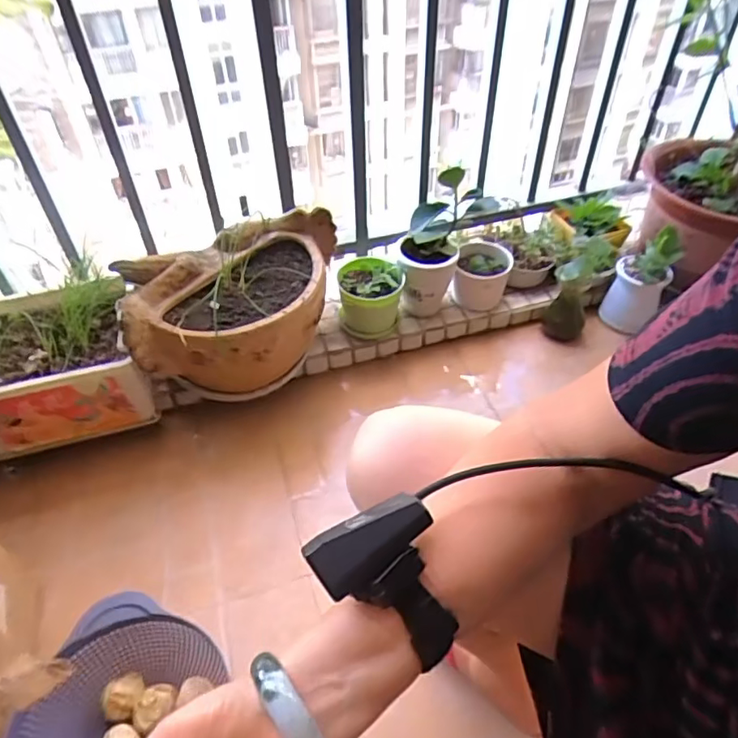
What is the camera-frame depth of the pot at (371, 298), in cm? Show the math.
Edge pixels: (371, 256), (371, 339)
Real size parallel to the image plane ≈ 16.2 cm
Size in the image = 339 − 256 = 83 px
Focal length ≈ 560 px
Depth = focal length × real size / size in the image = 560 × 16.2 / 83 = 109.3 cm
